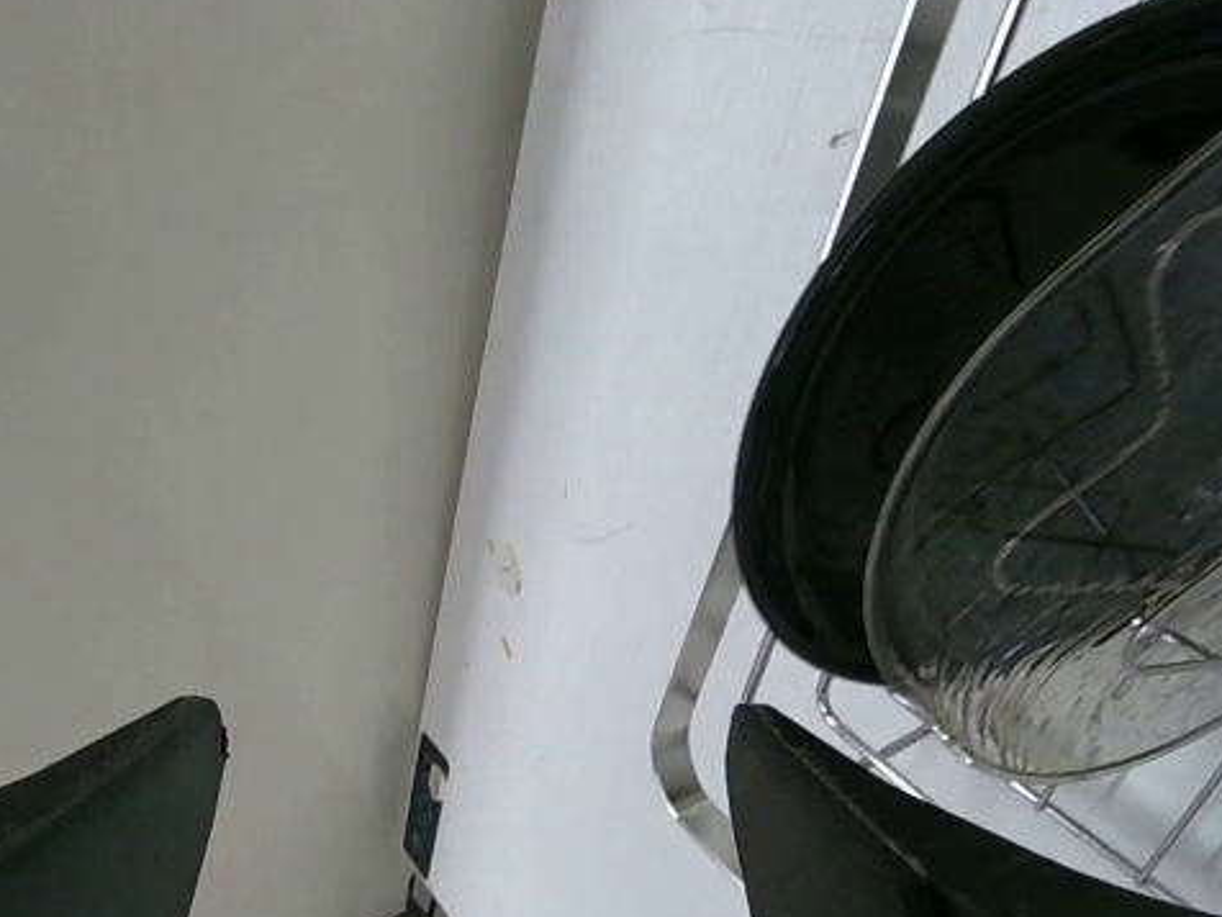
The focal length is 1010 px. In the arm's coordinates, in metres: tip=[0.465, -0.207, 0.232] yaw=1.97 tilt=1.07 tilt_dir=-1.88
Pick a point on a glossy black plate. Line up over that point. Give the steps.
Glossy black plate: at (1102, 114)
Spot straight below the gripper: (1142, 541)
Error right in the image ≈ 0.031 m (measured in the arm's xy plane; from this camera angle, the point appears left of the landing spot)
Error up in the image ≈ 0.089 m
Image right, in the arm's axes = (cos(yaw), sin(yaw)) = (cos(1.97), sin(1.97)) = (-0.389, 0.921)
Image up, in the arm's axes = (-sin(yaw), cos(yaw)) = (-0.921, -0.389)
Move = error right * image right + error up * image up = 0.031 * (-0.389, 0.921) + 0.089 * (-0.921, -0.389) = (-0.094, -0.006) m
New position = tip + move = (0.465, -0.207) + (-0.094, -0.006) = (0.371, -0.213) m
Distance to move = sqrt((-0.094)^2 + (-0.006)^2) = 0.094 m
Lined up to begin with (within 0.02 m)? 0.094 >= 0.02, so no
